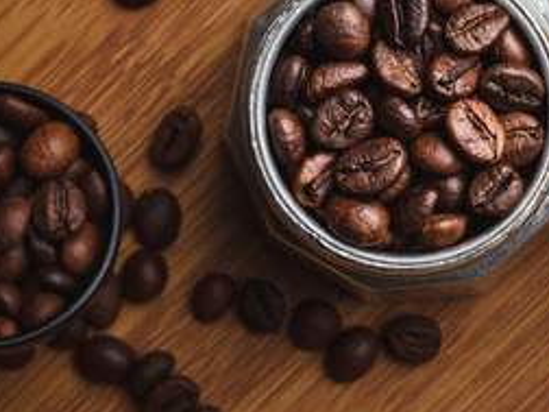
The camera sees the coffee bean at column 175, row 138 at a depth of 31.6 centimetres.
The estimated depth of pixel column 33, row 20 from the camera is 32.5 centimetres.
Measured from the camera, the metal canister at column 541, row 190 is 27.6 centimetres away.
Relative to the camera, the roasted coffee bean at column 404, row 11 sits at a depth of 27.8 centimetres.
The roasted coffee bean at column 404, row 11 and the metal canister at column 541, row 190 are 3.9 centimetres apart.
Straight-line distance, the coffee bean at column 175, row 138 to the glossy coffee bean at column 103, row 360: 4.6 centimetres.
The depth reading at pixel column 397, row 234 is 28.0 centimetres.
